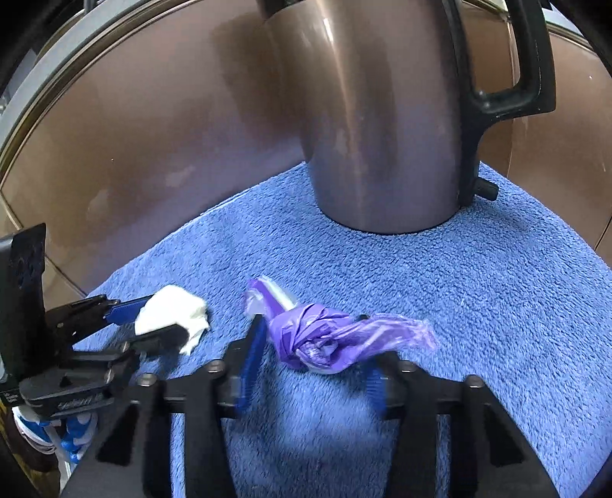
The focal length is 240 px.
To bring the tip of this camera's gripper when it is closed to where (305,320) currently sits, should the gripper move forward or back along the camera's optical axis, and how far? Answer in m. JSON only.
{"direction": "back", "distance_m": 0.019}

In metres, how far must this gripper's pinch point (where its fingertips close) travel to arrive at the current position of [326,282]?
0.04

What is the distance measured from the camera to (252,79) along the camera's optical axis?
8.41 inches

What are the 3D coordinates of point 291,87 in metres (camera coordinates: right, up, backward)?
(-0.013, 0.122, -0.133)

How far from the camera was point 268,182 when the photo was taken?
277 millimetres

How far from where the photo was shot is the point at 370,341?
0.299ft

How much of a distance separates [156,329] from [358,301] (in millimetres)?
140

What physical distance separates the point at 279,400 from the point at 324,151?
0.16 meters

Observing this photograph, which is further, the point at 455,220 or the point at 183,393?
the point at 455,220

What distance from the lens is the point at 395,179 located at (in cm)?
14.7

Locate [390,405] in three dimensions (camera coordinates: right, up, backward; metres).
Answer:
(0.026, -0.048, -0.065)

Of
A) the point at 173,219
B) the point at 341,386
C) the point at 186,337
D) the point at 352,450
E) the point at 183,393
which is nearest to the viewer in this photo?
the point at 183,393

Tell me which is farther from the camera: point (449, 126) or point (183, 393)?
point (449, 126)

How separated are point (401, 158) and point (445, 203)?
0.06m

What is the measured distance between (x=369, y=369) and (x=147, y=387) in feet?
0.29

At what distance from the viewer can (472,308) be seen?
0.376 feet

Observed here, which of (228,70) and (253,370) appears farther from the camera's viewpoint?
(228,70)

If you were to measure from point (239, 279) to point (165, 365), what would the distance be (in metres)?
0.10

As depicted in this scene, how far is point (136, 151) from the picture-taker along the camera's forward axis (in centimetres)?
20.3

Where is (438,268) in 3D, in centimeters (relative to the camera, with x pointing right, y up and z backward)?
(8.4, -0.5, -13.9)

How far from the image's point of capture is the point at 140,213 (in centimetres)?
25.0

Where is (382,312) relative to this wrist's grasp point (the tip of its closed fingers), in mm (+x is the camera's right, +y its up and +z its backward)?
(41, 7, -4)

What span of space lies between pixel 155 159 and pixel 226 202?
111 mm

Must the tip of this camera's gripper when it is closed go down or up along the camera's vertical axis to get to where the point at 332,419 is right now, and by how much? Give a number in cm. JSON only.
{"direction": "down", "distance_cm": 4.4}

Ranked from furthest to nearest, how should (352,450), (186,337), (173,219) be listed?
(173,219)
(186,337)
(352,450)

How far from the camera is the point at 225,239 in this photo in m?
0.23

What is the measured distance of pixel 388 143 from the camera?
0.13 metres
